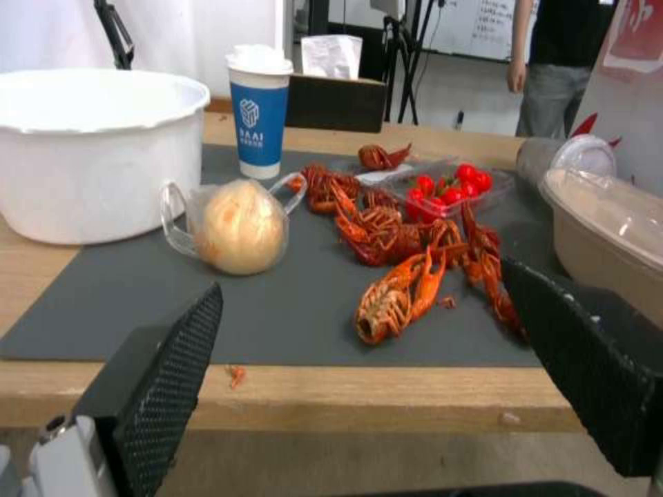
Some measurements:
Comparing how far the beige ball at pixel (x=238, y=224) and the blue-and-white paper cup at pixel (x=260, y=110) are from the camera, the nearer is the beige ball.
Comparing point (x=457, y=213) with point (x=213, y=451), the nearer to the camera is point (x=457, y=213).
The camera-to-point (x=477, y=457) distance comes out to 1122 mm.
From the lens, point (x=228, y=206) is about 296 mm away.
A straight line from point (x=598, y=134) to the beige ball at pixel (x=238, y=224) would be 563 mm long.
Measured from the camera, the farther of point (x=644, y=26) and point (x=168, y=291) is point (x=644, y=26).
